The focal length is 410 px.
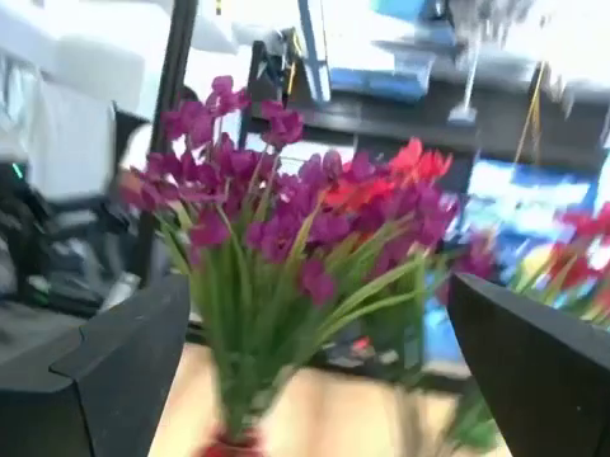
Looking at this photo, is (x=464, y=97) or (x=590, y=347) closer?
(x=590, y=347)

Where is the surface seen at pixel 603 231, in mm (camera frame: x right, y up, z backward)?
(179, -2, -253)

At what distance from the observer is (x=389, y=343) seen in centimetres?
31.7

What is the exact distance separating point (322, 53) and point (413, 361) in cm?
371.2

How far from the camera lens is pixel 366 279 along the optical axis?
0.269m

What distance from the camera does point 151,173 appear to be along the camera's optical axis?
24.6 centimetres

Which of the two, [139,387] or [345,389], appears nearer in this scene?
[139,387]

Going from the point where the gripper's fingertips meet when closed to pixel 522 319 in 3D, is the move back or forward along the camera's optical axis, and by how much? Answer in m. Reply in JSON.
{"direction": "back", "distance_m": 0.030}

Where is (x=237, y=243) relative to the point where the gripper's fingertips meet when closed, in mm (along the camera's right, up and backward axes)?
(-48, 9, -139)

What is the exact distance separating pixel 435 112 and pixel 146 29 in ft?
9.359

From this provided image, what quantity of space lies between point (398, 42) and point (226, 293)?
12.997 feet

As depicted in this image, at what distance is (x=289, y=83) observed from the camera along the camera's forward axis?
3.998m

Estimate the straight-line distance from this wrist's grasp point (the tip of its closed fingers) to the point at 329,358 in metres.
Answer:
0.711

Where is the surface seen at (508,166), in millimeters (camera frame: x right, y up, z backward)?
(2111, 640, -4335)

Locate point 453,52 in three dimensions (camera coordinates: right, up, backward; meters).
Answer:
(1.356, 1.617, -3.807)

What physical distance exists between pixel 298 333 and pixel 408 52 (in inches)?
159.37

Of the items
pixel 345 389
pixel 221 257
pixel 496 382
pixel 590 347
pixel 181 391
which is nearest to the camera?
pixel 590 347

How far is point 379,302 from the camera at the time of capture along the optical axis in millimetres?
274

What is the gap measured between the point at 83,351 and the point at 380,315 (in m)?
0.264

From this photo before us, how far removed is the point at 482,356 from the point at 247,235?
0.576 ft

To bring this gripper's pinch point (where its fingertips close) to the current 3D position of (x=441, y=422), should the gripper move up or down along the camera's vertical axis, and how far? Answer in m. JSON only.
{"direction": "down", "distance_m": 0.281}

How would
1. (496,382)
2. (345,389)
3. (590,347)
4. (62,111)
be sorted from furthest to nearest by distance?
(62,111)
(345,389)
(496,382)
(590,347)

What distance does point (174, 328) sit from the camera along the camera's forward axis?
9.3cm

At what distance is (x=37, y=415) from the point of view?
49 mm

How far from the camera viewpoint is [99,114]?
3.354 m

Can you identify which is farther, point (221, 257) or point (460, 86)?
point (460, 86)

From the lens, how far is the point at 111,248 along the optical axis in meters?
0.851
